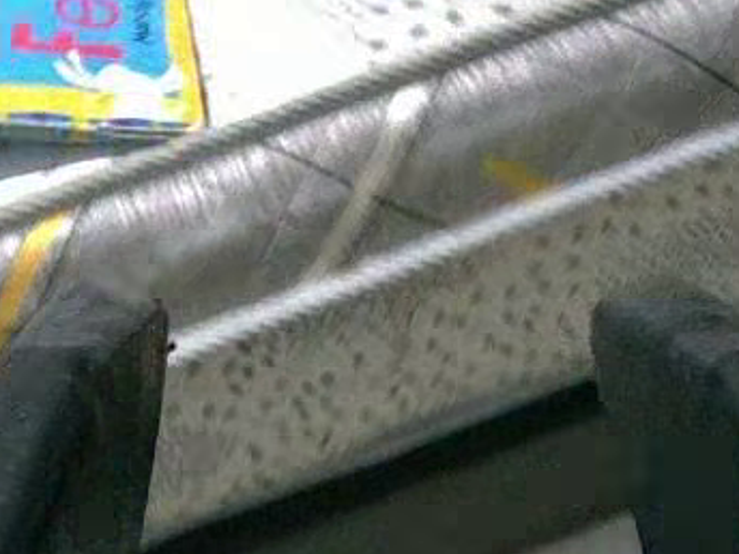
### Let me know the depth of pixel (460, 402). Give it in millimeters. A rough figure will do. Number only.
427

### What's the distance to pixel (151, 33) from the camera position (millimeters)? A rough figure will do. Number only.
340

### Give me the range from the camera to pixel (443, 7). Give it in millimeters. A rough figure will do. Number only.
349

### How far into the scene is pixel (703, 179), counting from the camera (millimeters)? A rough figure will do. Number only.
368

